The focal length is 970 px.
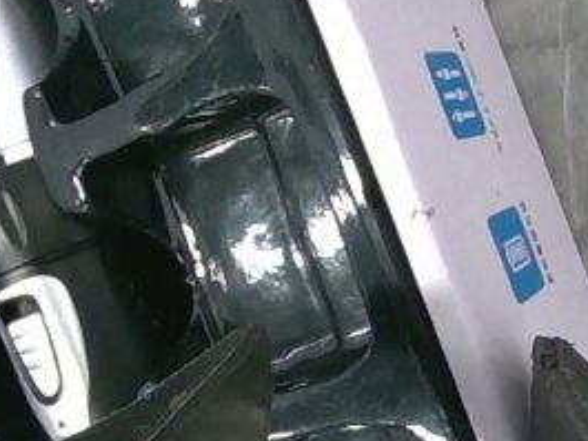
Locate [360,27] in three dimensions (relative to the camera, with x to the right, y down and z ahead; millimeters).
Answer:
(11, -30, 150)

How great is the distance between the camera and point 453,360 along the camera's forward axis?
14.8 cm

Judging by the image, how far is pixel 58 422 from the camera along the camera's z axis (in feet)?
0.68

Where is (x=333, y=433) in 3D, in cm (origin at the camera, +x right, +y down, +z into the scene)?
(0.7, 3.6, 16.5)

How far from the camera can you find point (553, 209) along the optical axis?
182 millimetres

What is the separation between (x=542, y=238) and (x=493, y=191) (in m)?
0.02

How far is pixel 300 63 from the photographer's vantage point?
0.15 meters

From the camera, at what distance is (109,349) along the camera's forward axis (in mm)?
203

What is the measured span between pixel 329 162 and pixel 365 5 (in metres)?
0.03

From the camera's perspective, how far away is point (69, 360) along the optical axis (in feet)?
0.67

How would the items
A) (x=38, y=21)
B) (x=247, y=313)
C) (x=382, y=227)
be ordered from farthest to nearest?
(x=38, y=21) → (x=247, y=313) → (x=382, y=227)

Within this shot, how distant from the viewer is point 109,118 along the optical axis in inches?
7.32

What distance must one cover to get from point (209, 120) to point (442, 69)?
1.66 inches

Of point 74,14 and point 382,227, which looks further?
point 74,14

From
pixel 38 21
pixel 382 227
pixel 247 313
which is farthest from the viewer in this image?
pixel 38 21

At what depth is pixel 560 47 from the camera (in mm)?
185

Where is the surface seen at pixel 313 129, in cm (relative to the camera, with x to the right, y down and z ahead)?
(0.4, -1.4, 15.5)

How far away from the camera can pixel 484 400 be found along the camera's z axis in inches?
5.81

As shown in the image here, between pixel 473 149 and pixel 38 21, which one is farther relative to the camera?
pixel 38 21

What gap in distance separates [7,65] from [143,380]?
0.232 ft

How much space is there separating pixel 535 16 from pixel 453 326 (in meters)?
0.07

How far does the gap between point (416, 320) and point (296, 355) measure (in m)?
0.03
